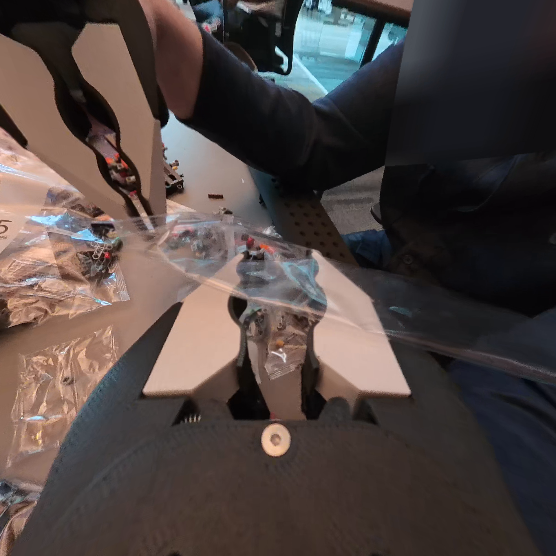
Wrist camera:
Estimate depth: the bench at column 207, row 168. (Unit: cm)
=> 43 centimetres
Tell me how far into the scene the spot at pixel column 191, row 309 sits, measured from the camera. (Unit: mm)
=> 89 millimetres
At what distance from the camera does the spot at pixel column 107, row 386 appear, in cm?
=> 6 centimetres
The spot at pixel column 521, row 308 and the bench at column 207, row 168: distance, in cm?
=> 49 centimetres
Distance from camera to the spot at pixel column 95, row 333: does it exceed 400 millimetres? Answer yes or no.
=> no
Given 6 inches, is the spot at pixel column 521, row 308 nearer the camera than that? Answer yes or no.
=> no
